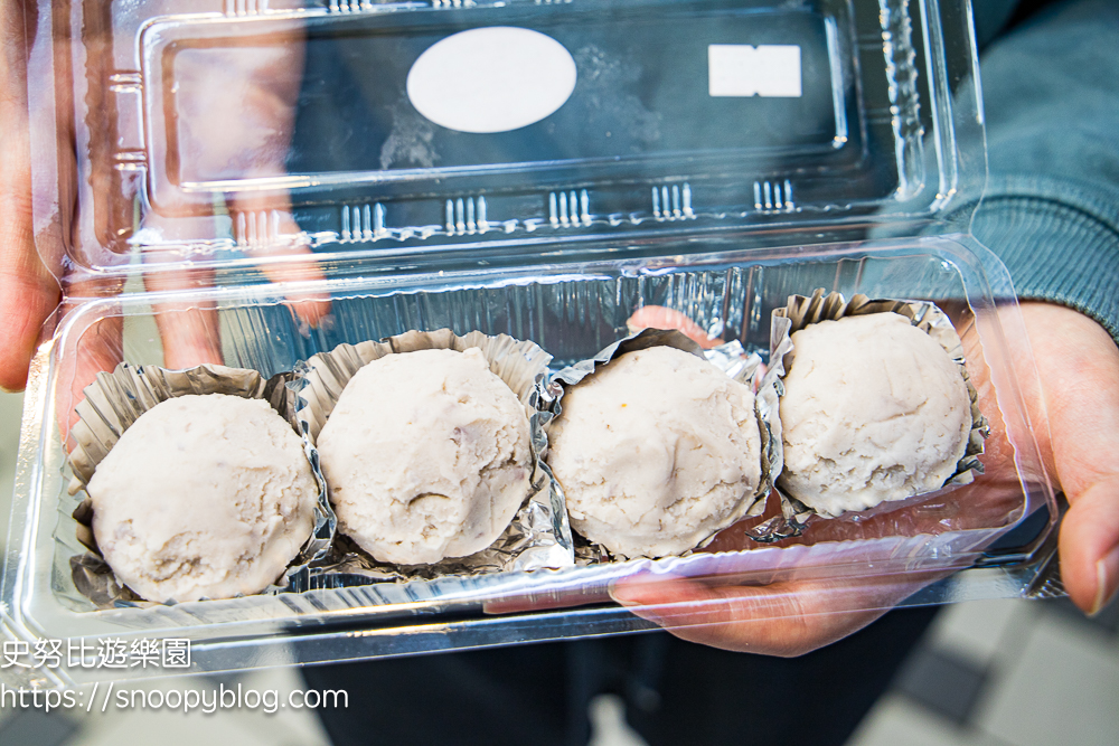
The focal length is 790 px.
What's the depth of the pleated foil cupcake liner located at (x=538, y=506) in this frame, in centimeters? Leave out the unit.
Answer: 17.6
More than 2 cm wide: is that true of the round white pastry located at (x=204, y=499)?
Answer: Yep
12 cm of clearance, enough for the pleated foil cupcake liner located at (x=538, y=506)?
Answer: Yep
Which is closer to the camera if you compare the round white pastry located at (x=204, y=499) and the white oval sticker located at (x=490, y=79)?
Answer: round white pastry
